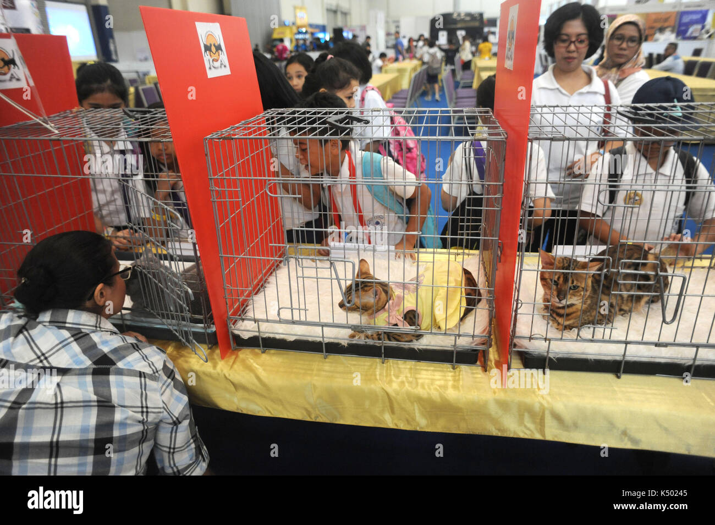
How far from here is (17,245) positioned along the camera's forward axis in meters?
1.49

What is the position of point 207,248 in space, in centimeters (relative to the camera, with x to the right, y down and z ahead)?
(-39, -4, 115)

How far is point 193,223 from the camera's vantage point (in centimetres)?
109

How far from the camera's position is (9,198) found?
1.46 meters

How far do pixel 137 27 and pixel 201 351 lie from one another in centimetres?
630

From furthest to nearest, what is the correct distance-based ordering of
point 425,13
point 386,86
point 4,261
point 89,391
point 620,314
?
point 425,13 → point 386,86 → point 4,261 → point 620,314 → point 89,391

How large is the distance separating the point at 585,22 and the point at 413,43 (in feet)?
46.3

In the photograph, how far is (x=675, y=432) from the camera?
1.01 meters

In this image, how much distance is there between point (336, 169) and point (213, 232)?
53 centimetres

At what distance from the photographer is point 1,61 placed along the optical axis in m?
1.51

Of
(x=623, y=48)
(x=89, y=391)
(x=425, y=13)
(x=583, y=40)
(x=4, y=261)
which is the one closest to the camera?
(x=89, y=391)

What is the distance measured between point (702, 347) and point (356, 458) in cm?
103

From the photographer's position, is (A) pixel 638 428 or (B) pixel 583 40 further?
(B) pixel 583 40

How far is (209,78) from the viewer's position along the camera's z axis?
1.20 meters

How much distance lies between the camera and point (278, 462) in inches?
57.3

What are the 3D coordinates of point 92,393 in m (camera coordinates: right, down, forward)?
(-0.60, 0.29, 0.98)

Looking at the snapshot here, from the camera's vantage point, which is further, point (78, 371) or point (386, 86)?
point (386, 86)

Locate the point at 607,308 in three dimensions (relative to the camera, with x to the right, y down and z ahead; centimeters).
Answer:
(63, 12, 111)

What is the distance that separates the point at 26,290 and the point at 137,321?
34 cm

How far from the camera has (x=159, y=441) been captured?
1.11 meters

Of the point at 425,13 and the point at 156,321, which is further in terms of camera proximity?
the point at 425,13

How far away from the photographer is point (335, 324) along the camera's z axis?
1.20 m

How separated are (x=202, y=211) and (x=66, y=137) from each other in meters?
0.53
